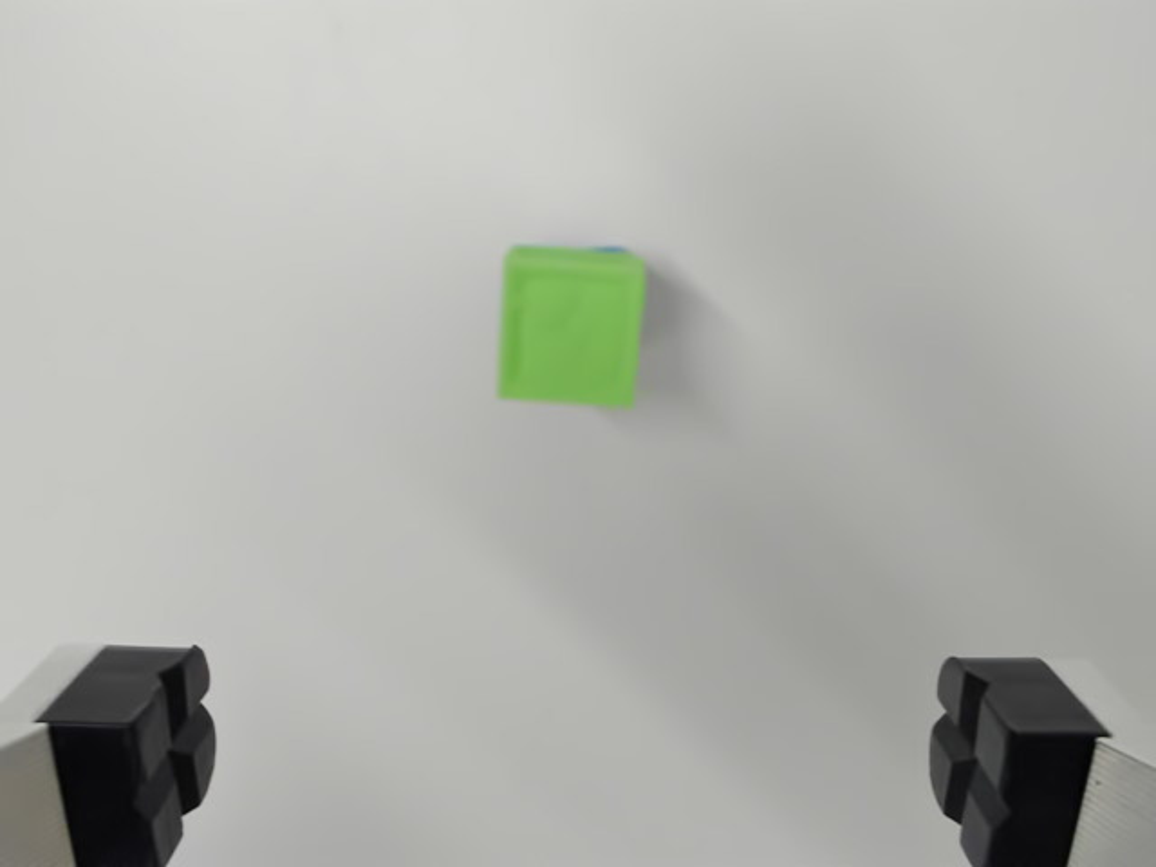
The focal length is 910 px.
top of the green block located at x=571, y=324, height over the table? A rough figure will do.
108 mm.
